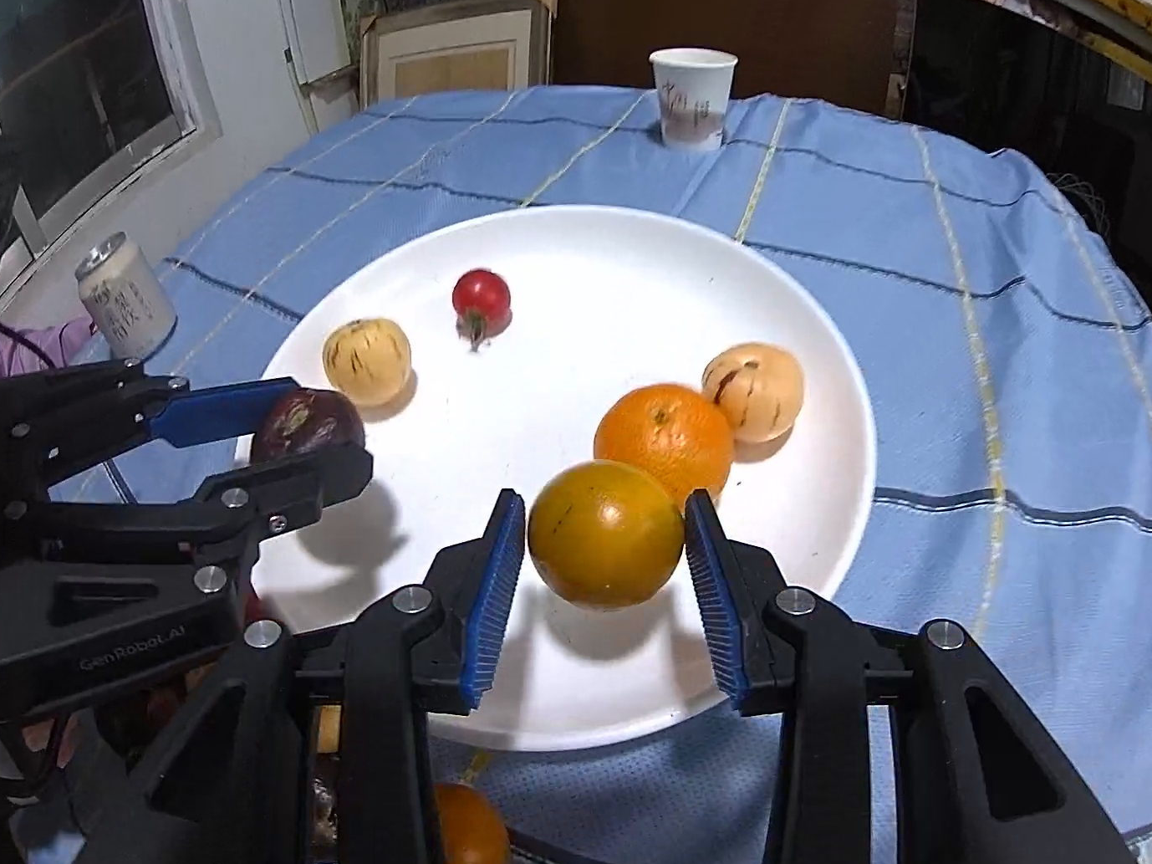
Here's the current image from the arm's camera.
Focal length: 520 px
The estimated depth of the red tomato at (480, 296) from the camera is 0.235 meters.
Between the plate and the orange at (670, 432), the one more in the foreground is the orange.
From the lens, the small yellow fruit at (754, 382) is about 0.178 meters away.
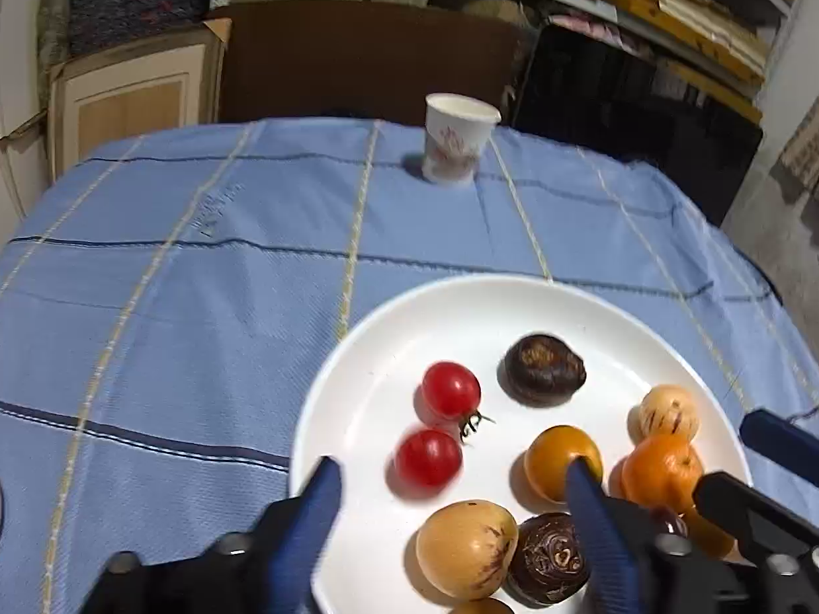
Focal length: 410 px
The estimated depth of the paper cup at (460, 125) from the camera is 0.327 meters.
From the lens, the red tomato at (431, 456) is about 0.161 meters away.
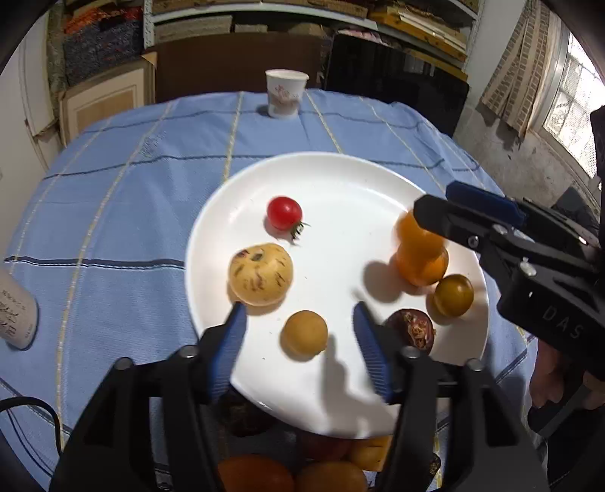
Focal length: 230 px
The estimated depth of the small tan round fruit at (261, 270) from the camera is 0.132 meters.
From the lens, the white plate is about 0.235 meters away.
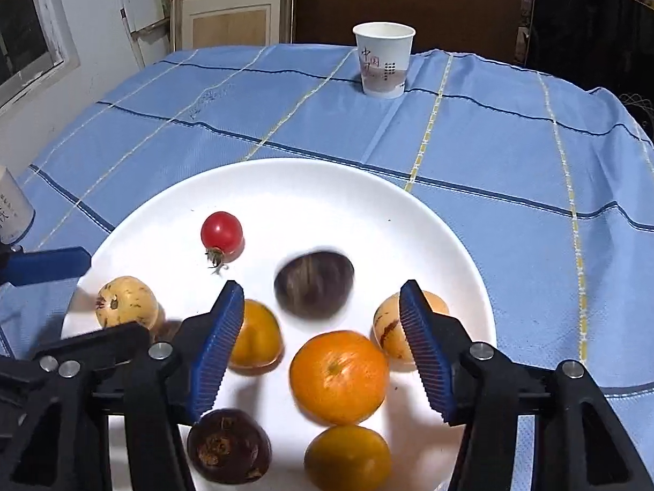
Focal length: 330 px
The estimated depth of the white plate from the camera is 0.240 meters.
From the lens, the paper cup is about 0.330 meters away.
